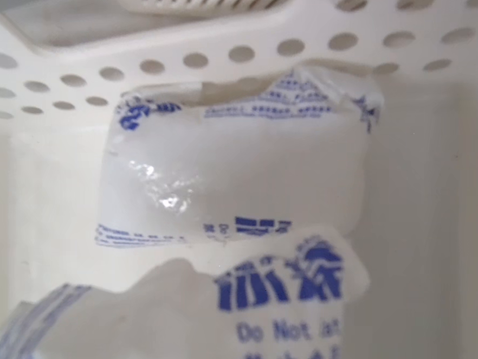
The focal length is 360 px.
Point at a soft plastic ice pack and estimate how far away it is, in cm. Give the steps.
Position in the image: (254, 165)
Edge pixels: (102, 163), (366, 147)
Size in pixels = sqrt((366 - 102)^2 + (163 - 147)^2) = 264 px
True size ≈ 8.1 cm
Distance = focal length * true size / size in pixels = 360 * 8.1 / 264 = 11.0 cm
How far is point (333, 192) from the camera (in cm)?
10.5
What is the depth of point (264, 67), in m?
0.121
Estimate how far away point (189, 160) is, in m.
0.110
